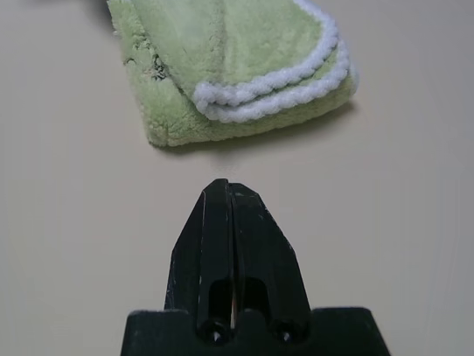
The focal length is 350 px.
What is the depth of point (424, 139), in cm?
22.3
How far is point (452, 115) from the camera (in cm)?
24.1
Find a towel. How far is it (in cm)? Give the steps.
Position in the image: (231, 56)
Opposite edges: (124, 65), (337, 28)
Apparent span = √((337 - 124)² + (65 - 28)²) = 216 px
Real span ≈ 13.4 cm
Distance = focal length × real span / apparent span = 350 × 13.4 / 216 = 21.7 cm
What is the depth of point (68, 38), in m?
0.258
